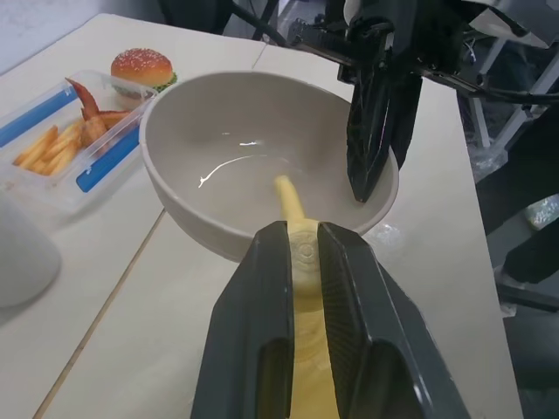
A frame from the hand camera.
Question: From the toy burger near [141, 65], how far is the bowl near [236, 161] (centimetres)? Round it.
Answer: Approximately 33 cm.

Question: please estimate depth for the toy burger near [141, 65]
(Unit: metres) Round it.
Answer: Approximately 0.45 m.

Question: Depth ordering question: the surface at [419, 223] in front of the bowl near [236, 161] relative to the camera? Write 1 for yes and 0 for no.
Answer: 0

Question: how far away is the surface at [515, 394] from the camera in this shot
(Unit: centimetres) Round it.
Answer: Approximately 28 cm.

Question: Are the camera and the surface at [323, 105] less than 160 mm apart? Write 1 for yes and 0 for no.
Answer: 0

